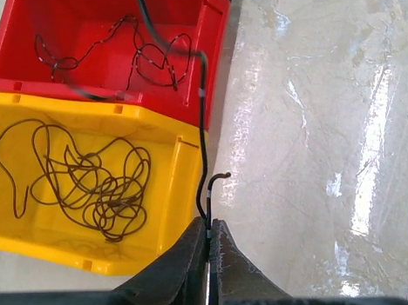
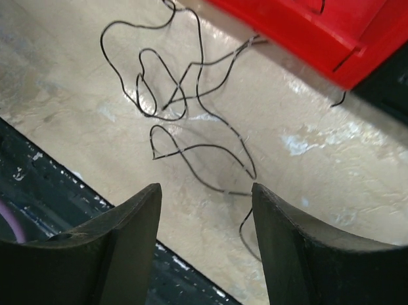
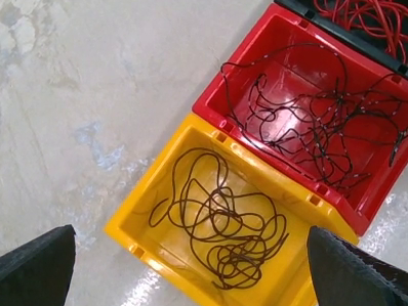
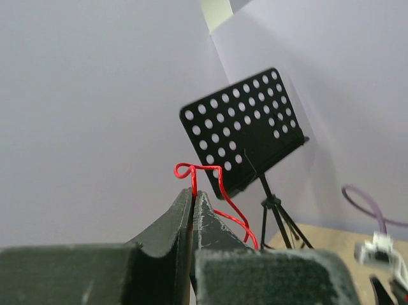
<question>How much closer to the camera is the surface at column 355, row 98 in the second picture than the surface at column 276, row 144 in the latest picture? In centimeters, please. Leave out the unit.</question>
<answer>59.8</answer>
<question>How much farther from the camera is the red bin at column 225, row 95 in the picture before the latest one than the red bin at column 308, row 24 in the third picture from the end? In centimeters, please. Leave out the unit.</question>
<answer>21.1</answer>
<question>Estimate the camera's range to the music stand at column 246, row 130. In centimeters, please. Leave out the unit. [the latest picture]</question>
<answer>73.5</answer>
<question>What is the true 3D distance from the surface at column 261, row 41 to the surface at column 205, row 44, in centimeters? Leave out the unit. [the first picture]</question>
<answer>6.4</answer>
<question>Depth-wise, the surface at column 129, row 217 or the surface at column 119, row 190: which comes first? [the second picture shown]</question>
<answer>surface at column 129, row 217</answer>
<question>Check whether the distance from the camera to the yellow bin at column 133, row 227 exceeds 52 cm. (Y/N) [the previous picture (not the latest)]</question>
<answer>N.</answer>
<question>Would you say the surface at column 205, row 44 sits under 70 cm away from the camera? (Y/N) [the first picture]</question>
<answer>Y.</answer>
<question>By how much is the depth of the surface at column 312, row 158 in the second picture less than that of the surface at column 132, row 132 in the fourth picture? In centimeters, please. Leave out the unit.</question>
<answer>60.6</answer>
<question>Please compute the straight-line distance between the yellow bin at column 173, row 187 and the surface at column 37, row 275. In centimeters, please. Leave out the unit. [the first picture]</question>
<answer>17.2</answer>
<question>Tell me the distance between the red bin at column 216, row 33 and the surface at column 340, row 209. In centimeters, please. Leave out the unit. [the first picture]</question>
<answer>18.5</answer>
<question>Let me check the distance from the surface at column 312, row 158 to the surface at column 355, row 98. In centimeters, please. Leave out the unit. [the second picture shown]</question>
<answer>5.3</answer>
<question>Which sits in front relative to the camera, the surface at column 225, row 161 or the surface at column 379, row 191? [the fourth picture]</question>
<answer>surface at column 225, row 161</answer>
